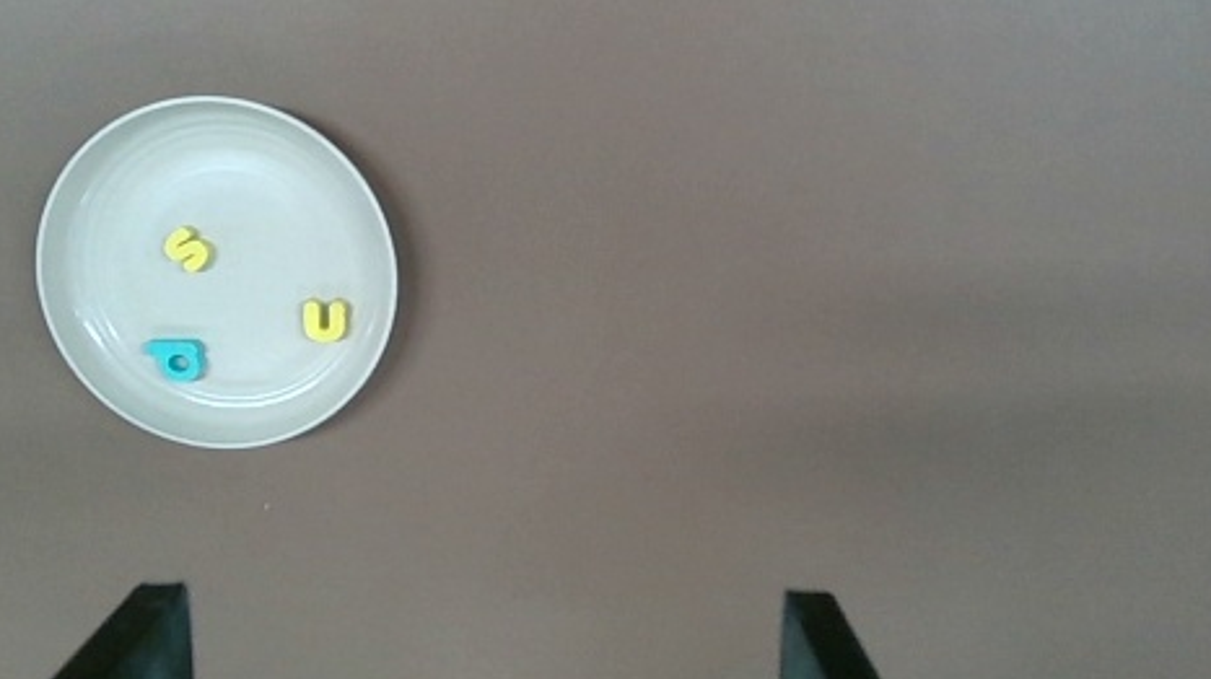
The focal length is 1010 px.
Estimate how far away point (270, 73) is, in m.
0.56
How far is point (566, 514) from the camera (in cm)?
60.3
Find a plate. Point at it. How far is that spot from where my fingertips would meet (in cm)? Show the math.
Where the fingertips would meet: at (495, 612), depth: about 16.4 cm
Plate: at (219, 276), depth: about 57.0 cm
Forward = object depth - fingertip depth = 57.0 - 16.4 = 40.6 cm
Right of the fingertips: about -18.4 cm
Down from the fingertips: about -4.4 cm
Distance = sqrt(forward^2 + right^2 + down^2) = sqrt(40.6^2 + (-18.4)^2 + (-4.4)^2) = 44.8 cm
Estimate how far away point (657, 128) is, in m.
0.56
